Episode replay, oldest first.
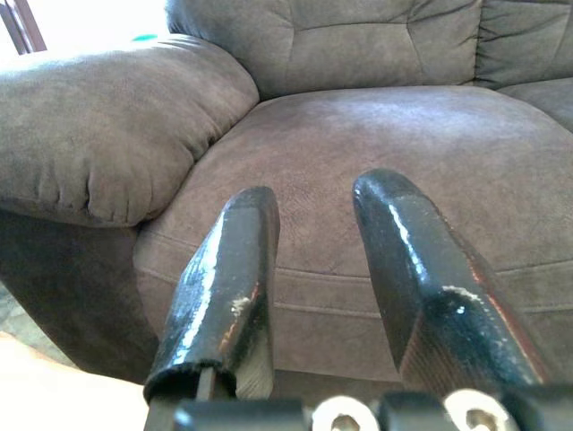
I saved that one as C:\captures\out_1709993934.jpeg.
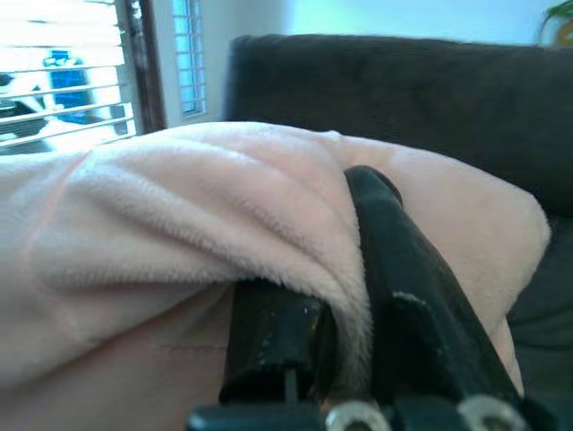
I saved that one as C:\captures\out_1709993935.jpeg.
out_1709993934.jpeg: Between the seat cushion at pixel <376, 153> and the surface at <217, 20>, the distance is 51 centimeters.
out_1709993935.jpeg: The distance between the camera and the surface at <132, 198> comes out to 6 centimeters.
